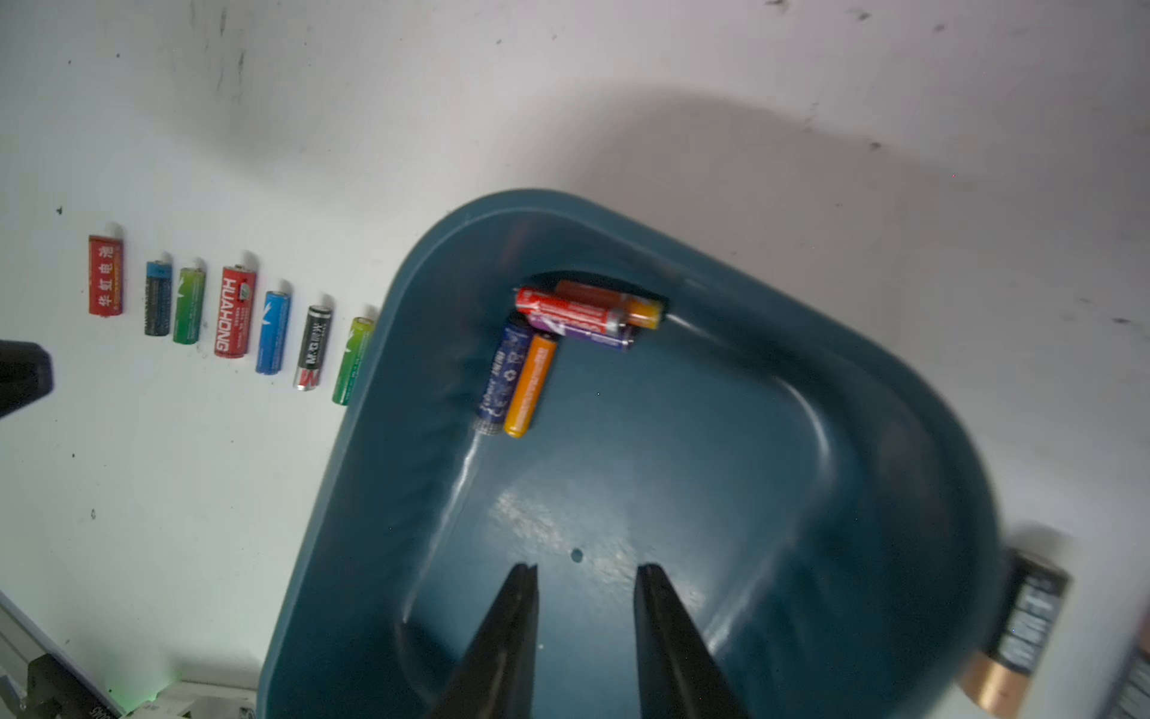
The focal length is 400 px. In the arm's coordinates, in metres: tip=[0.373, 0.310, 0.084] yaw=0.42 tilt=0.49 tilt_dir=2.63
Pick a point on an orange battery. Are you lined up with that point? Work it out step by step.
Orange battery: at (541, 353)
Going straight down, the gripper lands at: (633, 476)
Offset right in the picture ≈ -0.037 m
Offset up in the picture ≈ 0.046 m
Picture right, in the arm's axes = (cos(yaw), sin(yaw)) = (cos(0.42), sin(0.42)) = (0.913, 0.408)
Picture up, in the arm's axes = (-sin(yaw), cos(yaw)) = (-0.408, 0.913)
Move = offset right × picture right + offset up × picture up = -0.037 × (0.913, 0.408) + 0.046 × (-0.408, 0.913) = (-0.053, 0.027) m
New position = tip + move = (0.373, 0.310) + (-0.053, 0.027) = (0.320, 0.337) m
Length of the move = √((-0.053)² + 0.027²) = 0.059 m
Lined up (within 0.02 m)? 0.059 ≥ 0.02, so no
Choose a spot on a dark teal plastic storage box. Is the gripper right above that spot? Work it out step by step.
Dark teal plastic storage box: at (752, 455)
Going straight down, the gripper lands at: (633, 476)
Offset right in the picture ≈ 0.045 m
Offset up in the picture ≈ 0.013 m
Picture right, in the arm's axes = (cos(yaw), sin(yaw)) = (cos(0.42), sin(0.42)) = (0.913, 0.408)
Picture up, in the arm's axes = (-sin(yaw), cos(yaw)) = (-0.408, 0.913)
Move = offset right × picture right + offset up × picture up = 0.045 × (0.913, 0.408) + 0.013 × (-0.408, 0.913) = (0.036, 0.030) m
New position = tip + move = (0.373, 0.310) + (0.036, 0.030) = (0.409, 0.340) m
Length of the move = √(0.036² + 0.030²) = 0.047 m
Lined up (within 0.02 m)? 0.047 ≥ 0.02, so no
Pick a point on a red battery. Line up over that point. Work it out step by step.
Red battery: at (237, 288)
Going straight down, the gripper lands at: (633, 476)
Offset right in the picture ≈ -0.212 m
Offset up in the picture ≈ 0.074 m
Picture right, in the arm's axes = (cos(yaw), sin(yaw)) = (cos(0.42), sin(0.42)) = (0.913, 0.408)
Picture up, in the arm's axes = (-sin(yaw), cos(yaw)) = (-0.408, 0.913)
Move = offset right × picture right + offset up × picture up = -0.212 × (0.913, 0.408) + 0.074 × (-0.408, 0.913) = (-0.224, -0.019) m
New position = tip + move = (0.373, 0.310) + (-0.224, -0.019) = (0.149, 0.291) m
Length of the move = √((-0.224)² + (-0.019)²) = 0.225 m
Lined up to begin with (within 0.02 m)? 0.225 ≥ 0.02, so no
